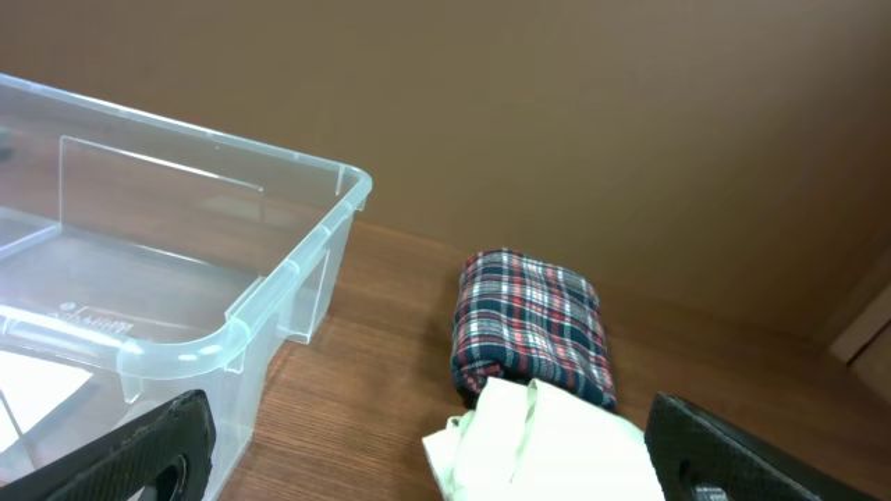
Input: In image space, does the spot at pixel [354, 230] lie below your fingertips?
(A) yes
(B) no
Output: B
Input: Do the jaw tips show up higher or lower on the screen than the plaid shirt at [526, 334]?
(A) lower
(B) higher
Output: A
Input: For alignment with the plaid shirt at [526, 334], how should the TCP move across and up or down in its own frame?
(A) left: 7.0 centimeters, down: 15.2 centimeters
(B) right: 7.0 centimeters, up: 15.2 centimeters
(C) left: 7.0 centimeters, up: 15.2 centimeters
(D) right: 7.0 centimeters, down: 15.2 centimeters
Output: D
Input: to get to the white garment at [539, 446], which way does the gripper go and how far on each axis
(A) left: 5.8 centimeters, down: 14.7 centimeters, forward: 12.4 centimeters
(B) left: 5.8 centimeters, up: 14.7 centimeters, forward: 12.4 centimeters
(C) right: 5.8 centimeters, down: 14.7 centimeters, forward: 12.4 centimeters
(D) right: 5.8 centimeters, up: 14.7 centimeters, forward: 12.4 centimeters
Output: C
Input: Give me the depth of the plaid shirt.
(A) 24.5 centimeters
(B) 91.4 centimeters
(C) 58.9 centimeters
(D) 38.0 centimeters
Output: D
